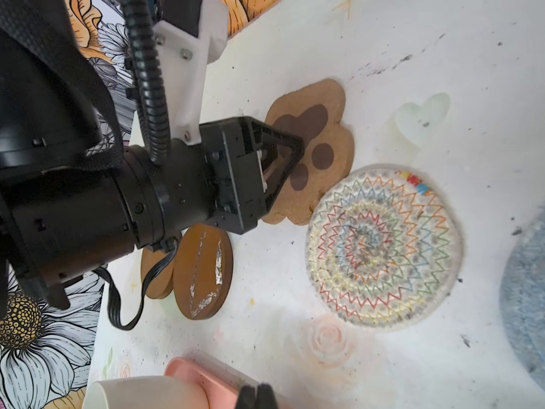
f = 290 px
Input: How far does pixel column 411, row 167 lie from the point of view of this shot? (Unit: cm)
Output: 20.6 centimeters
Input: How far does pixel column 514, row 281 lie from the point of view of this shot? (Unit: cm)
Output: 15.1 centimeters
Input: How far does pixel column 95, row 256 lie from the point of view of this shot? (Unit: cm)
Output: 15.2 centimeters
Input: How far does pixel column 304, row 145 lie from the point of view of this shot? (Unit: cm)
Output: 26.9 centimeters
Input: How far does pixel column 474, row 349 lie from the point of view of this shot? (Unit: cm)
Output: 15.6 centimeters
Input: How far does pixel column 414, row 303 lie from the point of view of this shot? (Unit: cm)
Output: 17.7 centimeters
